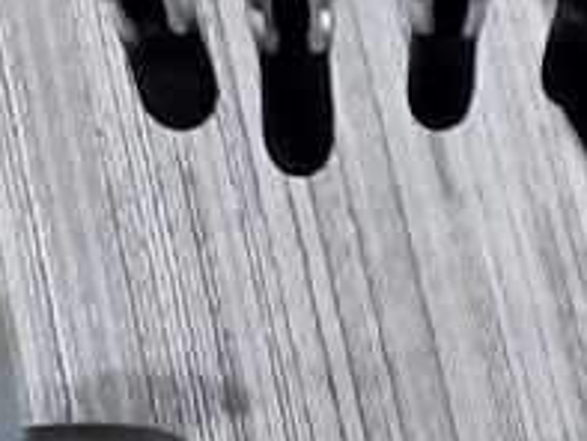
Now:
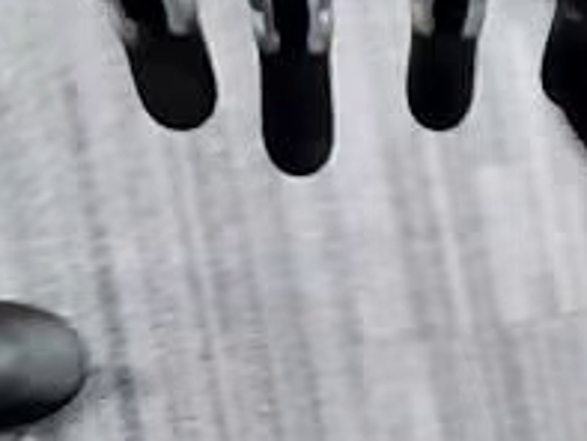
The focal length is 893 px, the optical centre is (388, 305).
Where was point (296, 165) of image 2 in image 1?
on the gripper
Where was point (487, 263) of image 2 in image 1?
out of view
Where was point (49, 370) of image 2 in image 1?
out of view
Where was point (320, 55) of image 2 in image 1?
on the gripper
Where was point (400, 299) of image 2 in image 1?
[566, 393]
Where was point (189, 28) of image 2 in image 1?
on the gripper
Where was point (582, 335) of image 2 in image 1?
out of view
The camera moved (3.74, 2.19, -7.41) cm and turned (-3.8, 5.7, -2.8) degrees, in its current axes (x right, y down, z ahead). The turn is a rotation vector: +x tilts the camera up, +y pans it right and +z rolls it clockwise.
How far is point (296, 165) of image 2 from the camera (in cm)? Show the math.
In image 1: it moves with the camera, so can't triangulate
Depth by eye ≈ 17.7 cm
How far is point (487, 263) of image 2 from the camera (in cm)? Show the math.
In image 1: out of view, so can't triangulate
Depth by eye ≈ 59.2 cm
